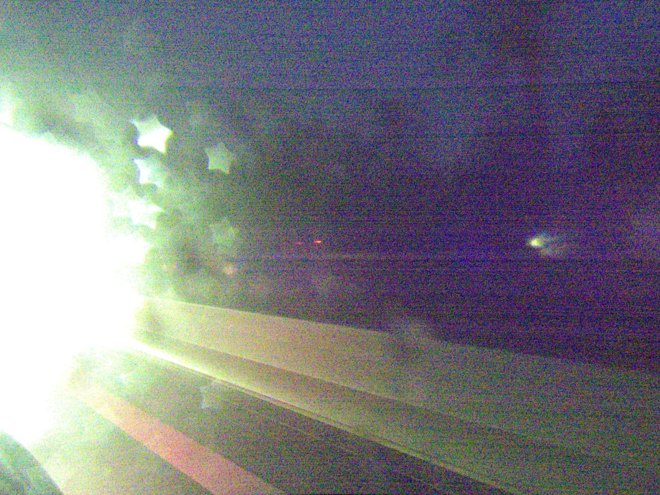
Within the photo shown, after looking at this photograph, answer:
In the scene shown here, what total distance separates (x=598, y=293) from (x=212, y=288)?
5197mm

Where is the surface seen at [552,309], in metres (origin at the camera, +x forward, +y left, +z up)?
(3.26, -1.78, -0.48)

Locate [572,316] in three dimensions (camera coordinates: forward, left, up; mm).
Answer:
(3025, -1809, -499)

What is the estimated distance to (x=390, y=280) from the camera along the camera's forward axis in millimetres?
4750

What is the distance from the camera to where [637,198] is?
2985cm

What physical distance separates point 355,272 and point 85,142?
3.94 meters

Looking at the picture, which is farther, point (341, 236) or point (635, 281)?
point (341, 236)

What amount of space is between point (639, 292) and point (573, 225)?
29492 millimetres

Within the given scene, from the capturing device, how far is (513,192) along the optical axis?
33.0 metres

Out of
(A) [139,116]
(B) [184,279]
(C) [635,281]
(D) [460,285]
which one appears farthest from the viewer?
(B) [184,279]

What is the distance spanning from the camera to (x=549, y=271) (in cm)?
371

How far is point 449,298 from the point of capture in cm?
396

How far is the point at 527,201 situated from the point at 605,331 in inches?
1170

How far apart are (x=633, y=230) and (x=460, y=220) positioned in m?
10.7

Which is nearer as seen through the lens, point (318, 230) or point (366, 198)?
point (366, 198)

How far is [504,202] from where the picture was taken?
33079 mm

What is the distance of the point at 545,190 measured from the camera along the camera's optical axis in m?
30.9

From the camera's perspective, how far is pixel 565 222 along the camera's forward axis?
2844 centimetres

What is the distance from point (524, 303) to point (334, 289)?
2.27 metres

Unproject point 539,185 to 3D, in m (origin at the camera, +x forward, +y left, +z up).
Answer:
(31.13, -16.08, 4.64)

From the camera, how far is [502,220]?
33.6 m

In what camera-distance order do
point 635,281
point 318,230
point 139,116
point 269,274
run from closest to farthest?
point 139,116
point 635,281
point 269,274
point 318,230
